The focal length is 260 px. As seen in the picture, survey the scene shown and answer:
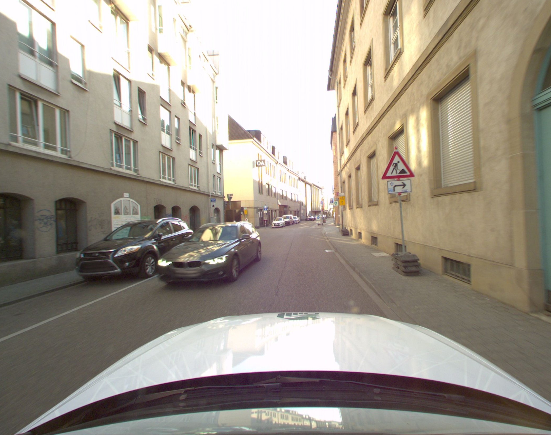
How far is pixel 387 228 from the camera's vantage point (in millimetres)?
9016

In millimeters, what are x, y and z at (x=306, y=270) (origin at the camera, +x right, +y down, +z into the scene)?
(907, 1489, 7255)

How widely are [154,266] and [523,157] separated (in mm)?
8674

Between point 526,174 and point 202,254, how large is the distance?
6.20m

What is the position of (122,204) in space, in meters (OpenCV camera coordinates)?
(-6.37, -0.52, 11.26)

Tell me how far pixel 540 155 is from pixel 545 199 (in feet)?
1.93

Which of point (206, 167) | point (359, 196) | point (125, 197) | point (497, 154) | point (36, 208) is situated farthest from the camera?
point (206, 167)

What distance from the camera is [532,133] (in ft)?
10.7

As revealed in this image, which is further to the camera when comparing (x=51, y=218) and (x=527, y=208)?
(x=51, y=218)

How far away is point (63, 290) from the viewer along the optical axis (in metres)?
6.75

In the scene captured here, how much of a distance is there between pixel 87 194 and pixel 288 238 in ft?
36.5

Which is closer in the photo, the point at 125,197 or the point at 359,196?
the point at 125,197

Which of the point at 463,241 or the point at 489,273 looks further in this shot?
the point at 463,241

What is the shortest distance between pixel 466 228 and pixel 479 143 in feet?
5.01

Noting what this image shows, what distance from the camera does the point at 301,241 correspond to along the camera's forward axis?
51.0 ft

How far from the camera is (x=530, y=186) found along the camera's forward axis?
10.8ft

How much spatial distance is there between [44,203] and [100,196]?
204cm

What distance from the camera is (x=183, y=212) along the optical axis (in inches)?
654

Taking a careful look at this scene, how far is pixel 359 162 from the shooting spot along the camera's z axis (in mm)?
12858

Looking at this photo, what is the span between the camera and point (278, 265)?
27.0 feet

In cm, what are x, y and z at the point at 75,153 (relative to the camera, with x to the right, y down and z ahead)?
(-672, -213, 918)

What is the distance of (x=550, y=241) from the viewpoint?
124 inches

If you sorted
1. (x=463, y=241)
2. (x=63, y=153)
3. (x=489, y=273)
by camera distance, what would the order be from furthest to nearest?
(x=63, y=153), (x=463, y=241), (x=489, y=273)
